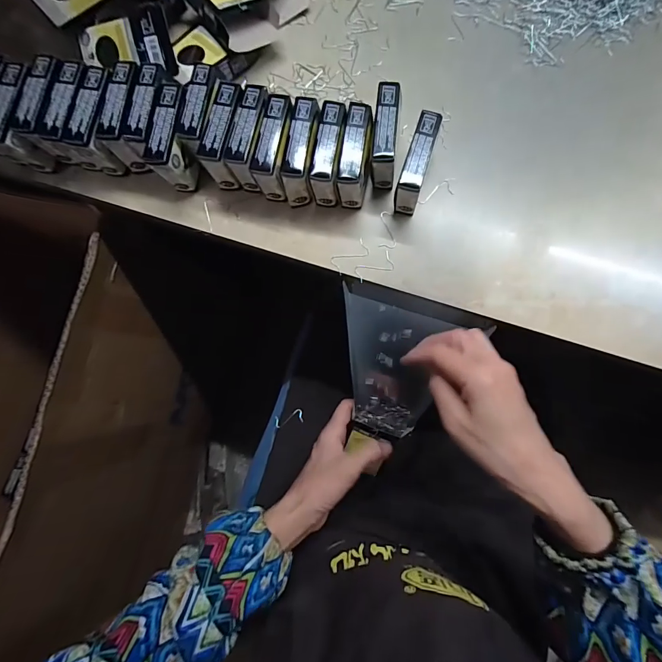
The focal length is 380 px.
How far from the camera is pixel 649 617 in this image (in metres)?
0.244

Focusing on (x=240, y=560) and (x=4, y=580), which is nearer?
(x=240, y=560)

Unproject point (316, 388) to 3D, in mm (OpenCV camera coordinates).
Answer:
(-15, 76, 562)

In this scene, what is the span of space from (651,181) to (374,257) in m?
0.286

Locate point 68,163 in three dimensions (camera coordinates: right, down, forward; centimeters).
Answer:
(-24.3, -16.2, 37.2)

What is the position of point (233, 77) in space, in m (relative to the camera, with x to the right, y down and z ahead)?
(-0.095, -0.255, 0.361)

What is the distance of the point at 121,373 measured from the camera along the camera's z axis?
0.507 m

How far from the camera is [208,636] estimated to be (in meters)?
0.318

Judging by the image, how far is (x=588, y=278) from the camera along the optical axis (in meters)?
0.319

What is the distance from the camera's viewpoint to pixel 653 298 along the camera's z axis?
0.309 m

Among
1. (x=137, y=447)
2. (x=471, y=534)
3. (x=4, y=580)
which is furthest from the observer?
(x=137, y=447)

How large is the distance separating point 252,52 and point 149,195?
0.572ft

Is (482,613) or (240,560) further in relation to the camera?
(240,560)

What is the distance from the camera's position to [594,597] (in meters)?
0.265

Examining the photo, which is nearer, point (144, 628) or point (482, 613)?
point (482, 613)

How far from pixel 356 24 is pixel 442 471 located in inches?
21.70

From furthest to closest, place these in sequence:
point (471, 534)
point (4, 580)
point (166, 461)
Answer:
1. point (166, 461)
2. point (471, 534)
3. point (4, 580)

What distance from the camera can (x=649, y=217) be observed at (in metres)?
0.314

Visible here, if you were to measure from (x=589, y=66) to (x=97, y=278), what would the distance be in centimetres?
56.5

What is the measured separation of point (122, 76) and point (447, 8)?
330 millimetres

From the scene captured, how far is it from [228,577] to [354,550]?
12.8 centimetres

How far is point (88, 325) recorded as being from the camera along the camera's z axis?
435 mm

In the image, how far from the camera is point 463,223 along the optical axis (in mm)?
337
